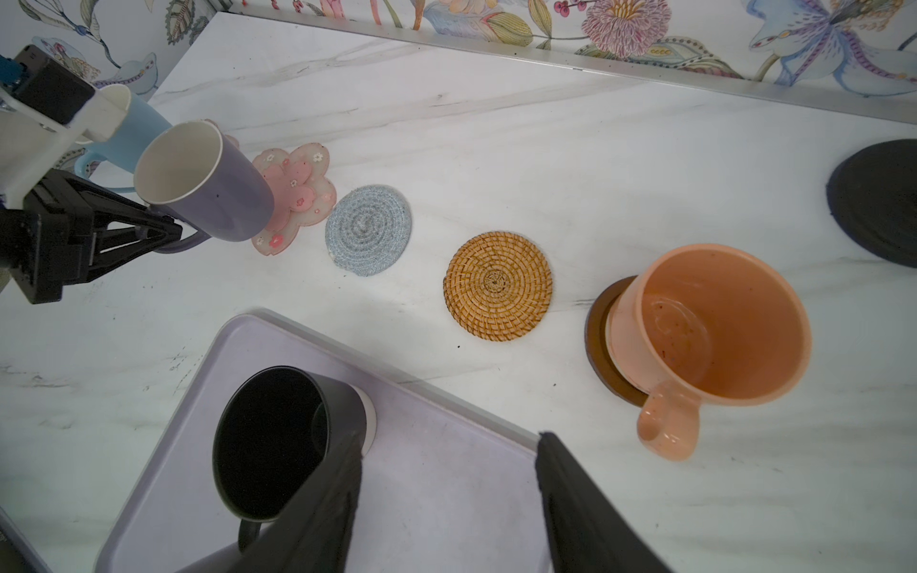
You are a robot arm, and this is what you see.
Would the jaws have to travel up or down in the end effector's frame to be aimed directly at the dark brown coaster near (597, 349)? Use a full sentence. In the gripper frame, the vertical direction toward the dark brown coaster near (597, 349) is down.
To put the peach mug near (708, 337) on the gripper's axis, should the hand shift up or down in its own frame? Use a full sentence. In the gripper's frame, the vertical direction toward the peach mug near (708, 337) is down.
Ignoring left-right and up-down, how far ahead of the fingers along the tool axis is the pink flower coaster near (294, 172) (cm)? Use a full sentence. To be level with the pink flower coaster near (294, 172), the gripper must still advance 37.6 centimetres.
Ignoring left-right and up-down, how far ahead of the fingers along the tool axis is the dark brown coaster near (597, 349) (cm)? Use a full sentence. To be level with the dark brown coaster near (597, 349), the gripper must still advance 16.4 centimetres.
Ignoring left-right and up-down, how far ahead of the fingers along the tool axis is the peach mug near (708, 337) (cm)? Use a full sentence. To be level with the peach mug near (708, 337), the gripper must still advance 14.9 centimetres.
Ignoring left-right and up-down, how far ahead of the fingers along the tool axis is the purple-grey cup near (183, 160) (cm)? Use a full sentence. To be level with the purple-grey cup near (183, 160), the gripper must still advance 27.6 centimetres.
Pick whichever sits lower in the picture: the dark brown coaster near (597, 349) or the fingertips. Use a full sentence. In the picture, the fingertips appear lower than the dark brown coaster near (597, 349).
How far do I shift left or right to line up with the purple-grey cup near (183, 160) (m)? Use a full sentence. Seen from the wrist camera, the purple-grey cup near (183, 160) is offset from the fingertips by 0.273 metres to the left.
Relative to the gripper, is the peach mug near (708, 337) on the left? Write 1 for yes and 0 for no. 0
